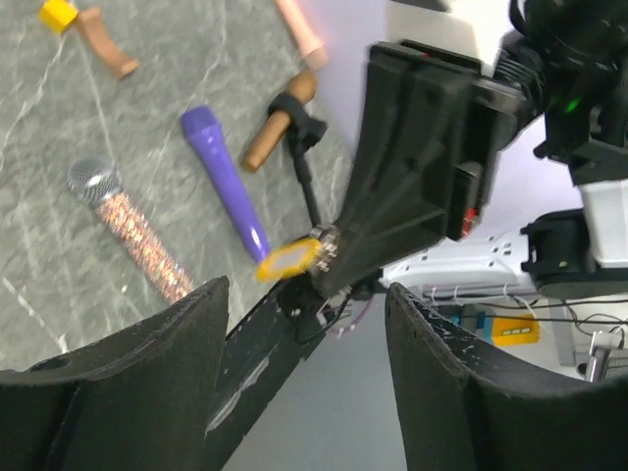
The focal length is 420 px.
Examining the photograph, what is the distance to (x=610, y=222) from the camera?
0.36m

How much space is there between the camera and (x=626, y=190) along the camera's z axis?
0.32m

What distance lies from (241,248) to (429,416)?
54.9cm

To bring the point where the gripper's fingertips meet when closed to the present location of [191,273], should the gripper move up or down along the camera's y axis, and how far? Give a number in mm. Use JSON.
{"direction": "down", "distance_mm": 31}

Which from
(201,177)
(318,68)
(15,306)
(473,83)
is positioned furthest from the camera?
(318,68)

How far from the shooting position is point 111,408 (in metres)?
0.07

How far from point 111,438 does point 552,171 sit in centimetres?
78.1

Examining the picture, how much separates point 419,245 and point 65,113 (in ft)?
1.42

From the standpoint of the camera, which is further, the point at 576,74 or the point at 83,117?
the point at 83,117

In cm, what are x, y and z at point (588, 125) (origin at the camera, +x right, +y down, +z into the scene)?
(16.6, -6.7, 25.0)

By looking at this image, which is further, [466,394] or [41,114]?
[41,114]

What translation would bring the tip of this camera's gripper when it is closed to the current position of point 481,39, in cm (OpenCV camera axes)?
(7.6, -10.4, 3.4)

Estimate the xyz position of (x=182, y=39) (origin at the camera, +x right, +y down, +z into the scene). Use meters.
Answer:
(-0.187, -0.278, 0.605)

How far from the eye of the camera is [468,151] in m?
0.22

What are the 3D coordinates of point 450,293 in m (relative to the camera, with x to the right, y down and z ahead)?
(0.304, 0.130, 0.932)

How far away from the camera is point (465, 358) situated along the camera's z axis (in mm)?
80

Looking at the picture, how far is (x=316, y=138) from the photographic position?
0.70 meters

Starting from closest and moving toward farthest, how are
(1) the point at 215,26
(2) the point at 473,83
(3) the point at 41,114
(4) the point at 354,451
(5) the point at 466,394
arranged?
(5) the point at 466,394 < (2) the point at 473,83 < (3) the point at 41,114 < (1) the point at 215,26 < (4) the point at 354,451

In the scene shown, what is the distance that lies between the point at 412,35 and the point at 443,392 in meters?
0.18

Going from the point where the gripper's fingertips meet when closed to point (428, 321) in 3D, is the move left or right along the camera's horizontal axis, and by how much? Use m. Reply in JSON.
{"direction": "right", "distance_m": 0.030}

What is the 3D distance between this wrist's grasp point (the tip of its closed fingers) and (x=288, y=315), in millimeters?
519

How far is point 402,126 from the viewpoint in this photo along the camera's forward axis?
200 millimetres

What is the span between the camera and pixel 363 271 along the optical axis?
0.24 m

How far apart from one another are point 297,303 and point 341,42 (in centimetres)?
48.2

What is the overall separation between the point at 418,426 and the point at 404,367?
0.060ft

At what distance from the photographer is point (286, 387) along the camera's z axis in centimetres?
62.9

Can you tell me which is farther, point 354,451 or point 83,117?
point 354,451
